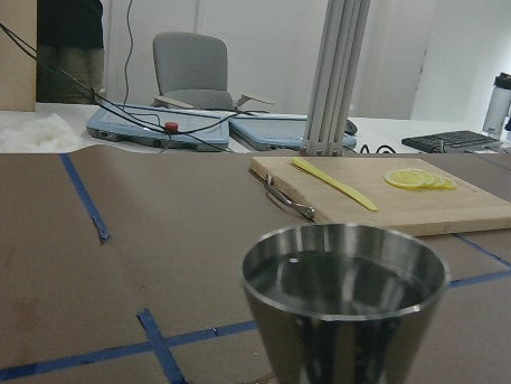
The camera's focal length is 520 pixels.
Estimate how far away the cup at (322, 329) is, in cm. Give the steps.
True size ~ 6.5 cm
Endpoints: (258, 329), (425, 329)
Size in pixels = 425 - 258 = 167 px
Distance = focal length * true size / size in pixels = 520 * 6.5 / 167 = 20.2 cm
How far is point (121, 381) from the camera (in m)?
0.330
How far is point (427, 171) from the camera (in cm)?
86.2
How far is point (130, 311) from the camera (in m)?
0.405
